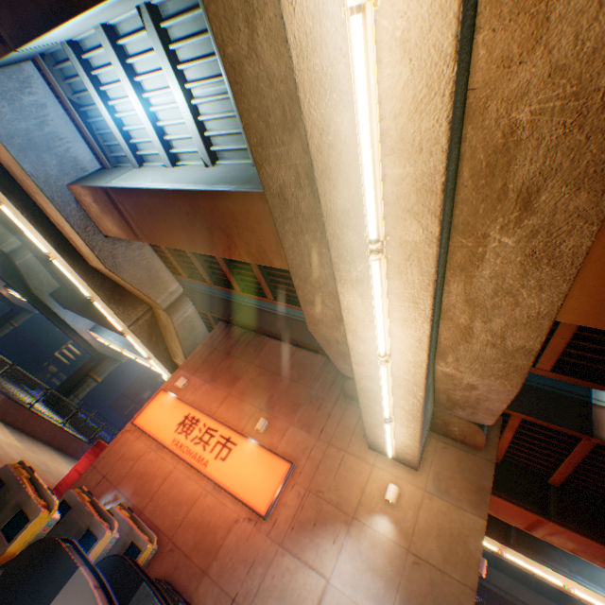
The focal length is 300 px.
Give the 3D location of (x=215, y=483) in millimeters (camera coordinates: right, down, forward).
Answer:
(-2827, 5853, 9781)

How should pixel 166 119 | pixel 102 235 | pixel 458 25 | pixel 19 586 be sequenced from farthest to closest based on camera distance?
pixel 102 235, pixel 166 119, pixel 19 586, pixel 458 25

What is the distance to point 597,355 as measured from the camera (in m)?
6.94

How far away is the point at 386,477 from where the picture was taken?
8.82 meters

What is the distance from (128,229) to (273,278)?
544 cm

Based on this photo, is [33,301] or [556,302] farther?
[33,301]

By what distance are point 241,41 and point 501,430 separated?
41.2ft

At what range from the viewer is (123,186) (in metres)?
8.99

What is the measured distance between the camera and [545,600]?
22.7 metres

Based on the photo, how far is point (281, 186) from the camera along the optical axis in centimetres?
489

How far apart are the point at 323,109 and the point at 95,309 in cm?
2842

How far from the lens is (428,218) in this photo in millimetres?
3357

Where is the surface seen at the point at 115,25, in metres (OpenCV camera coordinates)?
(-4.46, -6.61, 7.23)

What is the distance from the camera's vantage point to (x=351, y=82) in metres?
2.82

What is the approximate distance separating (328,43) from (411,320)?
11.6 feet

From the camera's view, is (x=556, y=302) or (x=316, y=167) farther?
(x=556, y=302)

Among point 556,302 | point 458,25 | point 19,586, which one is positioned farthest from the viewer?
point 19,586

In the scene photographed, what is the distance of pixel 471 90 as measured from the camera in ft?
9.56

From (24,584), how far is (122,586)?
200 cm

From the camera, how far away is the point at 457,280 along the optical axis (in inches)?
175

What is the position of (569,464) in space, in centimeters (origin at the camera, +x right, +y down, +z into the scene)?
(850, 516, 962)

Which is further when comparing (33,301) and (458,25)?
(33,301)

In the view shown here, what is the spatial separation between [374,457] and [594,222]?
8328mm
